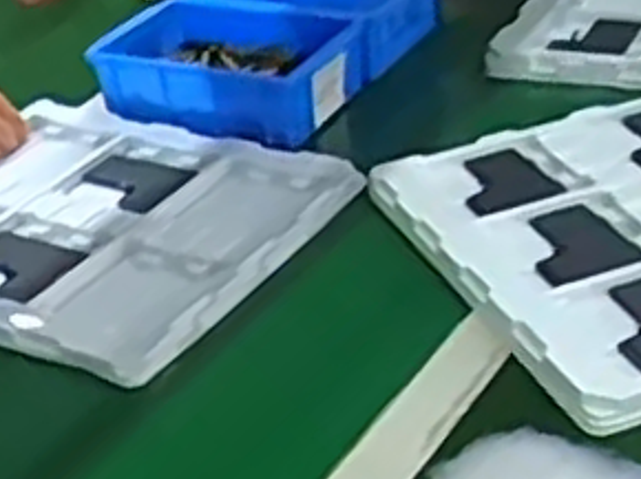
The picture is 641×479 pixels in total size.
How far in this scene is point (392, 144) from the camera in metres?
1.09

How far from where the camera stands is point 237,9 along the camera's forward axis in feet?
3.80

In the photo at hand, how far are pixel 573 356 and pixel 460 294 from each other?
11.3 cm

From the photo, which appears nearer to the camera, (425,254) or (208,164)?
(425,254)

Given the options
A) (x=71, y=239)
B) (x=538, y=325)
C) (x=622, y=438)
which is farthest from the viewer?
(x=71, y=239)

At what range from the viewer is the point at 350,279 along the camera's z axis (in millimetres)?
875

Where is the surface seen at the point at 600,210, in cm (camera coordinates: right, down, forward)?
(18.4, -1.9, 87.8)

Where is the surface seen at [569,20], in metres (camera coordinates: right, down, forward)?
(0.217, -0.191, 1.174)

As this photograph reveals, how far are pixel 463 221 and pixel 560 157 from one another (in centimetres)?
11.1

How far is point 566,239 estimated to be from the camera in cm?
85.1

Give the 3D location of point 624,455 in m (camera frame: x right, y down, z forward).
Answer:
(0.158, 0.113, 0.689)

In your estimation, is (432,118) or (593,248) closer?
(593,248)

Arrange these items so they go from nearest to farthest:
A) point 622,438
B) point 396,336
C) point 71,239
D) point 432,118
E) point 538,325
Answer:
1. point 622,438
2. point 538,325
3. point 396,336
4. point 71,239
5. point 432,118

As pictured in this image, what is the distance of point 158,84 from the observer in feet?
3.54

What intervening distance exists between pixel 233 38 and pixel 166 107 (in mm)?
115

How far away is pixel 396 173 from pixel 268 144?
0.12 meters

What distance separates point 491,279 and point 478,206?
111 millimetres

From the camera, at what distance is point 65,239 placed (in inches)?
37.41

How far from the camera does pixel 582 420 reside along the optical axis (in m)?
0.71

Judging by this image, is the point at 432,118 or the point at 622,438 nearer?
the point at 622,438

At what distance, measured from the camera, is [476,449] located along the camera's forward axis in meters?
0.71

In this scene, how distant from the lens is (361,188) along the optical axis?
95.3cm

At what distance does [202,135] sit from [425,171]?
0.667 feet
